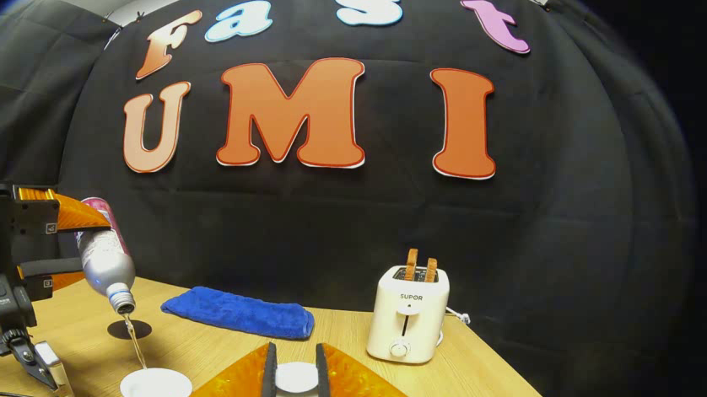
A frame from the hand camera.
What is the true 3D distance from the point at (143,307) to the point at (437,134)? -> roughly 80.2 centimeters
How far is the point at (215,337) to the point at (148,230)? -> Roughly 46.7 centimeters.
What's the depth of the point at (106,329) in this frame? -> 28.4 centimeters, roughly.
